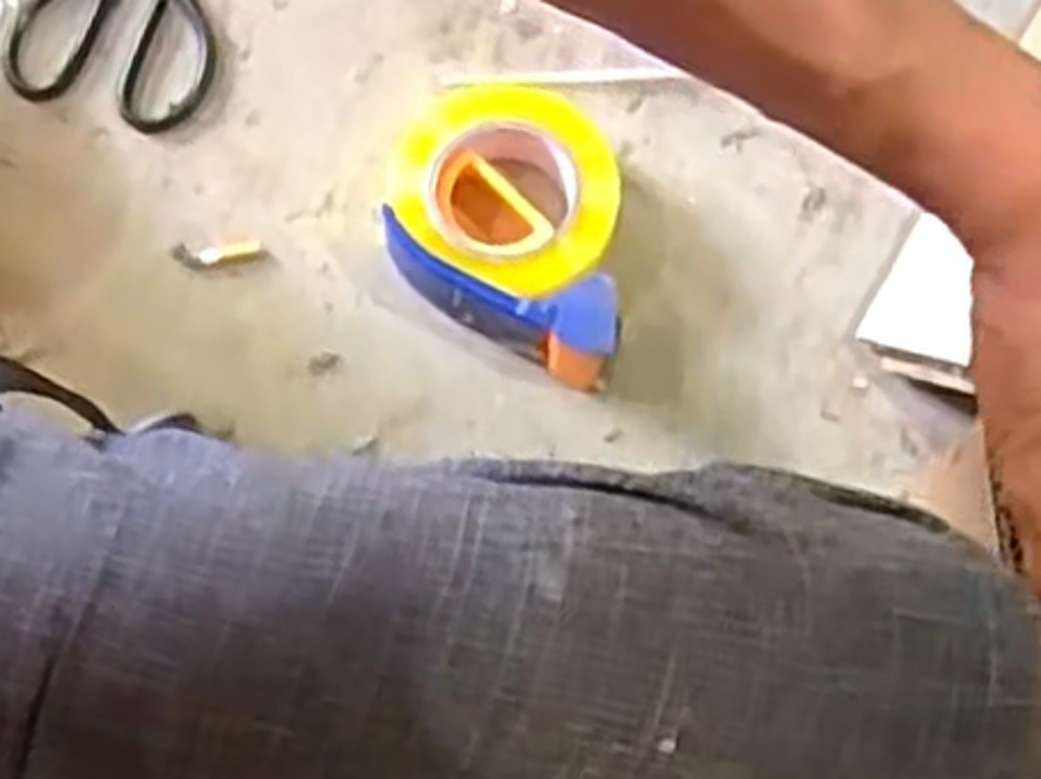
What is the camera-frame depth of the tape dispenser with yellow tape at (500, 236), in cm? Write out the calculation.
Edge pixels: (552, 91), (554, 380)
True size across the view ≈ 16.2 cm
Size in the image = √((554 − 552)² + (380 − 91)²) = 289 px
Focal length ≈ 1520 px
Depth = focal length × true size / size in the image = 1520 × 16.2 / 289 = 85.2 cm
